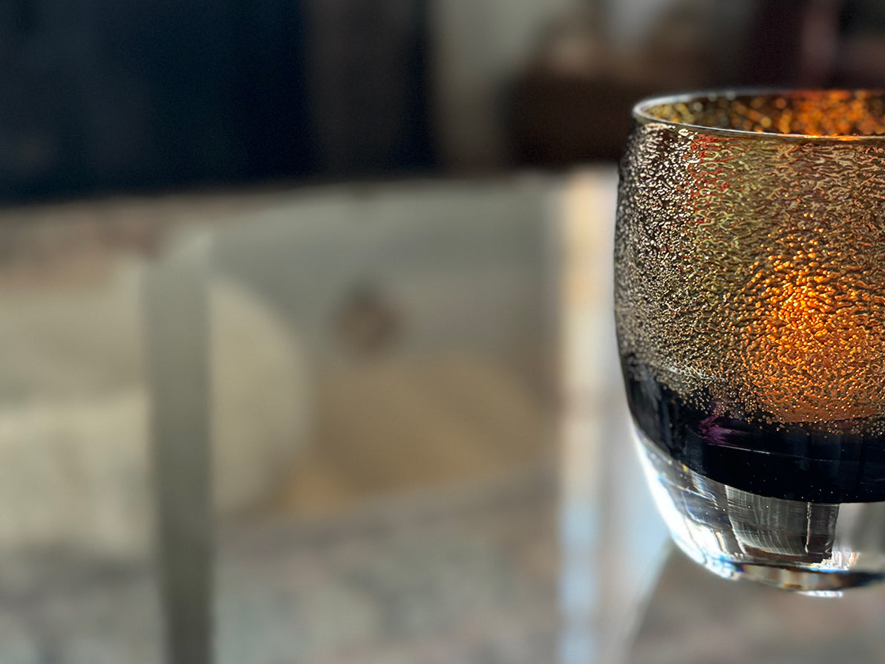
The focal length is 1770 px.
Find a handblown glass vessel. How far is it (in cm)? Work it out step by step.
Location: (820, 324)
Edges: (811, 592), (828, 91)
Size in pixels = sqrt((828 - 811)^2 + (592 - 91)^2) = 501 px
Real size: about 9.6 cm
Distance from the camera = focal length * real size / size in pixels = 1770 * 9.6 / 501 = 33.9 cm
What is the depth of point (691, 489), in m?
0.359
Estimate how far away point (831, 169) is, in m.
0.320
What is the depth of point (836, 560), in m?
0.358
